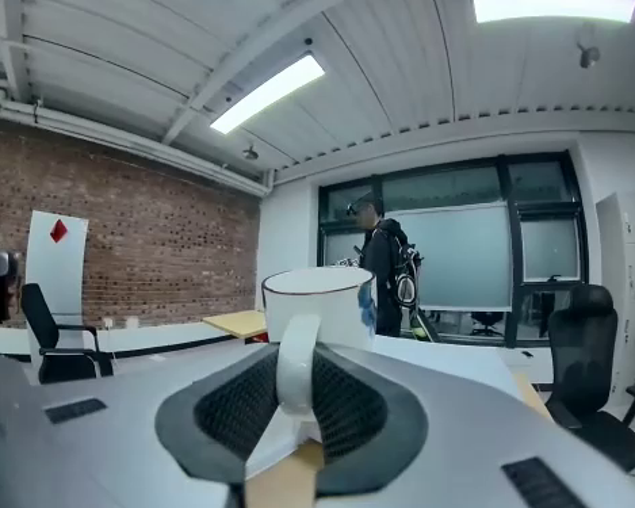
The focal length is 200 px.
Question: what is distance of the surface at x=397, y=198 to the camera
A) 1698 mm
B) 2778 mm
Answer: B

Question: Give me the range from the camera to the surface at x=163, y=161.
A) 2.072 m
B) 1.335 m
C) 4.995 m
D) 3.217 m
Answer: A

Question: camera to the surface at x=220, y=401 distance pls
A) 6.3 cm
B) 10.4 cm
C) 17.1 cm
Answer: A

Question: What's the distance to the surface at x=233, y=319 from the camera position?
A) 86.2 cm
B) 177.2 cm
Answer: B

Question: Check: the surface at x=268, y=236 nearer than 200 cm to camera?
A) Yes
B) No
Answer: B

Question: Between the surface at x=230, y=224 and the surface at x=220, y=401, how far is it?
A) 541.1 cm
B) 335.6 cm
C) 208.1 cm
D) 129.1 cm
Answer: B

